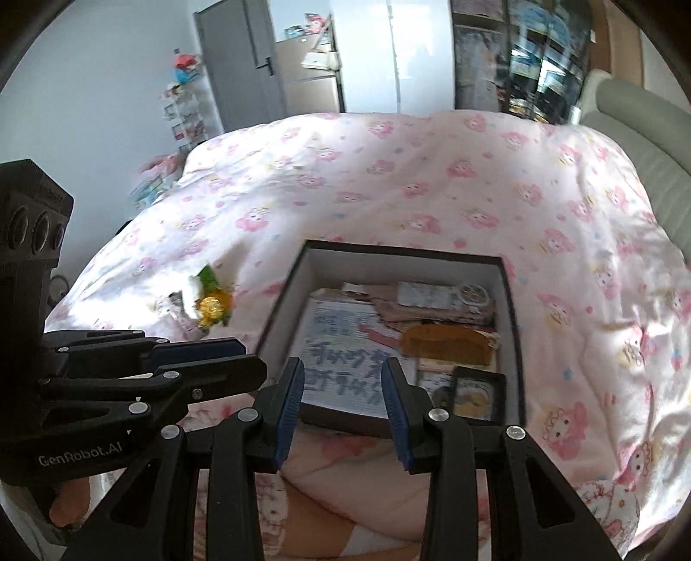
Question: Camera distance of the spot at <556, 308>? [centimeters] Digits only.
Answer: 35

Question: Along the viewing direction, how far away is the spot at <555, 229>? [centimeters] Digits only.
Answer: 45

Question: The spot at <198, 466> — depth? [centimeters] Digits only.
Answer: 6

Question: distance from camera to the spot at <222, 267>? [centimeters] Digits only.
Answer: 52

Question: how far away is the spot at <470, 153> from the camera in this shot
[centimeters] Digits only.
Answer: 64

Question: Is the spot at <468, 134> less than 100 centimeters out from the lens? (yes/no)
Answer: Yes

